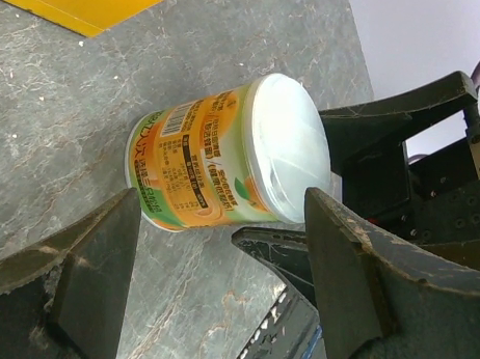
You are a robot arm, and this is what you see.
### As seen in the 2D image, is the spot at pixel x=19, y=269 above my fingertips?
no

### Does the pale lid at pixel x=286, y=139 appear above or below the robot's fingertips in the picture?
above

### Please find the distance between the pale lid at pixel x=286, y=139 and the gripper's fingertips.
~5.6 cm

